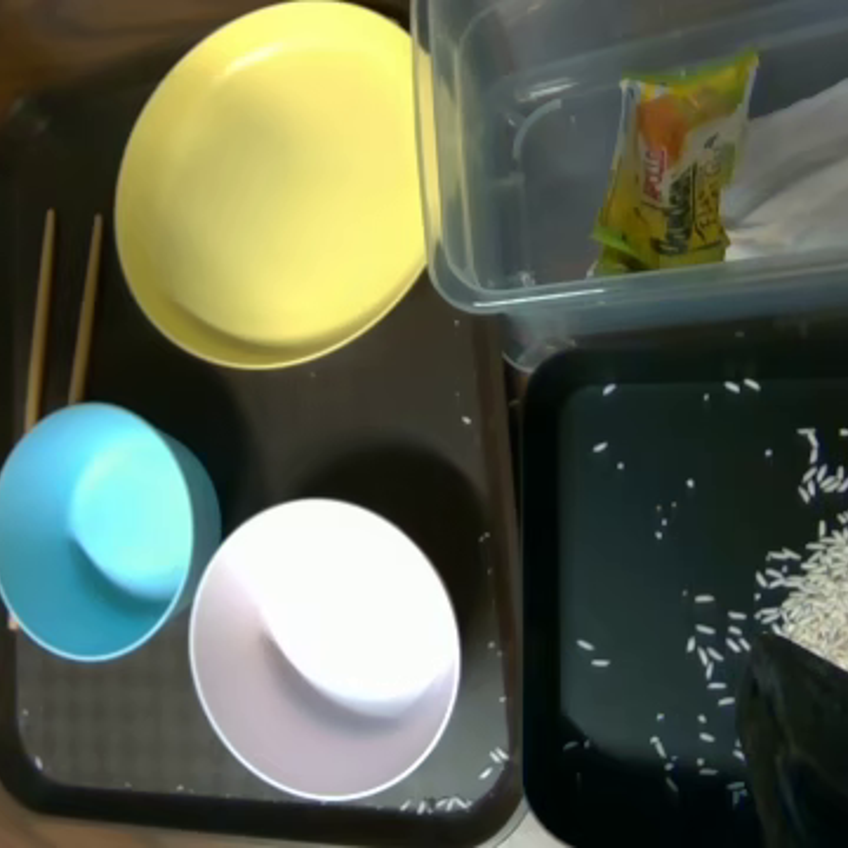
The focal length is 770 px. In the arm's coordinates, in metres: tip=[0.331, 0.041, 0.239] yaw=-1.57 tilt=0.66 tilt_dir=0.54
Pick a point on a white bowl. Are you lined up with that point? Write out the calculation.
White bowl: pixel (323, 623)
Going straight down, the gripper lands at: (568, 575)
Error right in the picture ≈ -0.110 m
Error up in the picture ≈ -0.026 m
Picture right, in the arm's axes = (cos(yaw), sin(yaw)) = (cos(-1.57), sin(-1.57)) = (0.001, -1.000)
Picture up, in the arm's axes = (-sin(yaw), cos(yaw)) = (1.000, 0.001)
Move = error right × picture right + error up × picture up = -0.110 × (0.001, -1.000) + (-0.026) × (1.000, 0.001) = (-0.026, 0.110) m
New position = tip + move = (0.331, 0.041) + (-0.026, 0.110) = (0.305, 0.151) m
Length of the move = √((-0.026)² + 0.110²) = 0.113 m
Lined up (within 0.02 m)? 0.113 ≥ 0.02, so no
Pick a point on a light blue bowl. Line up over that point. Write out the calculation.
Light blue bowl: pixel (104, 526)
Going straight down, the gripper lands at: (568, 575)
Error right in the picture ≈ -0.238 m
Error up in the picture ≈ 0.017 m
Picture right, in the arm's axes = (cos(yaw), sin(yaw)) = (cos(-1.57), sin(-1.57)) = (0.001, -1.000)
Picture up, in the arm's axes = (-sin(yaw), cos(yaw)) = (1.000, 0.001)
Move = error right × picture right + error up × picture up = -0.238 × (0.001, -1.000) + 0.017 × (1.000, 0.001) = (0.017, 0.238) m
New position = tip + move = (0.331, 0.041) + (0.017, 0.238) = (0.348, 0.279) m
Length of the move = √(0.017² + 0.238²) = 0.239 m
Already lined up (within 0.02 m)? 0.239 ≥ 0.02, so no
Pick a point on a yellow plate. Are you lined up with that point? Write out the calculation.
Yellow plate: pixel (272, 250)
Going straight down, the gripper lands at: (568, 575)
Error right in the picture ≈ -0.140 m
Error up in the picture ≈ 0.156 m
Picture right, in the arm's axes = (cos(yaw), sin(yaw)) = (cos(-1.57), sin(-1.57)) = (0.001, -1.000)
Picture up, in the arm's axes = (-sin(yaw), cos(yaw)) = (1.000, 0.001)
Move = error right × picture right + error up × picture up = -0.140 × (0.001, -1.000) + 0.156 × (1.000, 0.001) = (0.156, 0.140) m
New position = tip + move = (0.331, 0.041) + (0.156, 0.140) = (0.487, 0.181) m
Length of the move = √(0.156² + 0.140²) = 0.210 m
Lined up (within 0.02 m)? 0.210 ≥ 0.02, so no
